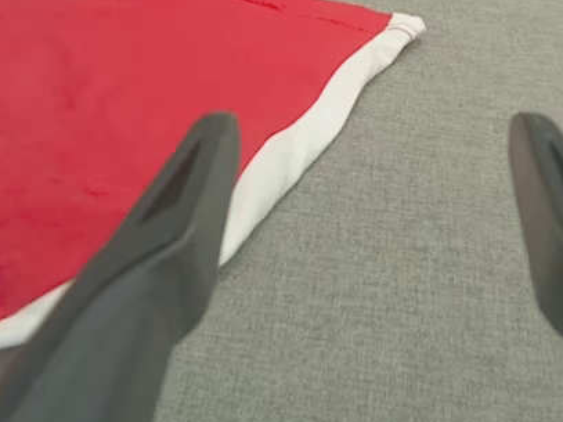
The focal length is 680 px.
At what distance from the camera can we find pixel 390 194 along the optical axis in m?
0.249

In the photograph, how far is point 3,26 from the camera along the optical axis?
12.32 inches

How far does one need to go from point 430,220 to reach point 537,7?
193 millimetres

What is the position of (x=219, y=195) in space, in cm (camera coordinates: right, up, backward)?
(-0.8, 0.2, -9.3)

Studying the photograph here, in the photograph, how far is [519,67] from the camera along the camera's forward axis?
0.310 metres

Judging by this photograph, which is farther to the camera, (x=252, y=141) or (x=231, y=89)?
(x=231, y=89)

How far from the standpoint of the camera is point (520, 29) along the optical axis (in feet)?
1.109

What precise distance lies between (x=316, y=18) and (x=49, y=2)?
0.133 m

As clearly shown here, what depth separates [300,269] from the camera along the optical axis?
0.228 meters

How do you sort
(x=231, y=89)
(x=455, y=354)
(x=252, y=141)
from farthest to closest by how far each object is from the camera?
(x=231, y=89) → (x=252, y=141) → (x=455, y=354)

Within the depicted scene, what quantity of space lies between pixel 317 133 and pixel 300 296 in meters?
0.072

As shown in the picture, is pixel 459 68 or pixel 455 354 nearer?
pixel 455 354

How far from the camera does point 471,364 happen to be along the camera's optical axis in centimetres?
20.6

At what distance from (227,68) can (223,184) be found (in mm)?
209

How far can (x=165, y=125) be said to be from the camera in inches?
10.59

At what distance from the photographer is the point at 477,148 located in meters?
0.267

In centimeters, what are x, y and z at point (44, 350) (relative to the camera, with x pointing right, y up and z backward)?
(-2.3, -1.4, -7.2)

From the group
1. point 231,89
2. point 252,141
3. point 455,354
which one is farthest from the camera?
point 231,89

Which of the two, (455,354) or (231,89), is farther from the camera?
(231,89)

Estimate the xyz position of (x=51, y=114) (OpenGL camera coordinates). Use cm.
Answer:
(-8.8, 3.8, -26.5)

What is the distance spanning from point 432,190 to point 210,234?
17.4 centimetres

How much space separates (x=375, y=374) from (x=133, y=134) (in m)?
0.127

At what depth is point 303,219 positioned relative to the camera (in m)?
0.242
